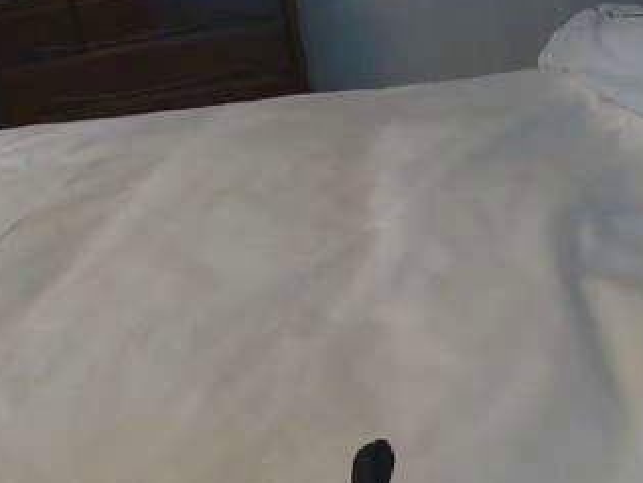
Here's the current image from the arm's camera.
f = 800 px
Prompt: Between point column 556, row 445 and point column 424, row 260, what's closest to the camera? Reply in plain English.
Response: Of point column 556, row 445 and point column 424, row 260, the one in front from the camera's view is point column 556, row 445.

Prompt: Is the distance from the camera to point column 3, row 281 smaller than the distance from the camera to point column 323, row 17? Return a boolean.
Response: True

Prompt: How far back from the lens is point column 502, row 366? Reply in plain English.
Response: The camera sees point column 502, row 366 at a depth of 17.0 inches.

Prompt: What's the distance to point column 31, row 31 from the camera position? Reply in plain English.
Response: The camera sees point column 31, row 31 at a depth of 112.9 inches.

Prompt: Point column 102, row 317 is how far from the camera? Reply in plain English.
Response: The z-distance from the camera to point column 102, row 317 is 23.5 inches.

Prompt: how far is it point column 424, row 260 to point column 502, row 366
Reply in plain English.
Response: The distance of point column 424, row 260 from point column 502, row 366 is about 6.1 inches.

